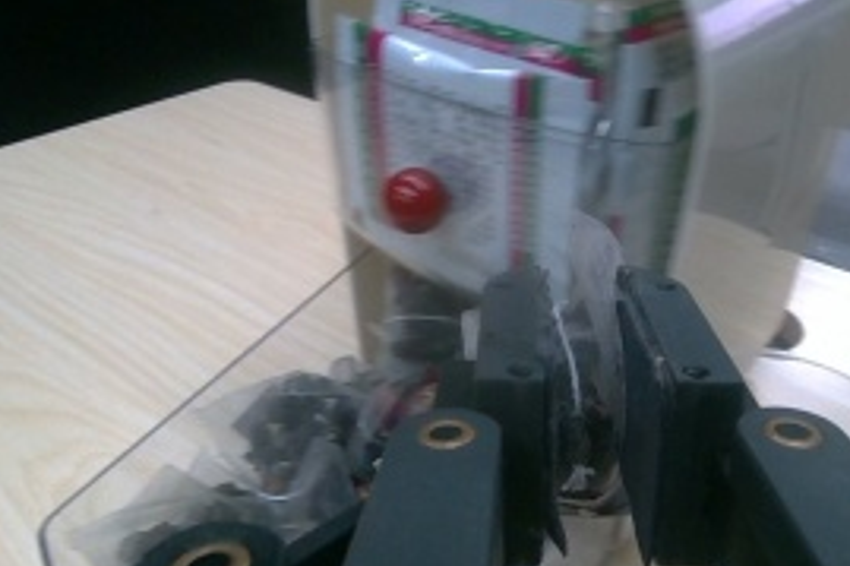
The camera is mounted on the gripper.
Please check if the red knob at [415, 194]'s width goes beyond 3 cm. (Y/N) N
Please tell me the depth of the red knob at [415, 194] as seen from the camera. The red knob at [415, 194] sits 17.5 cm from the camera.
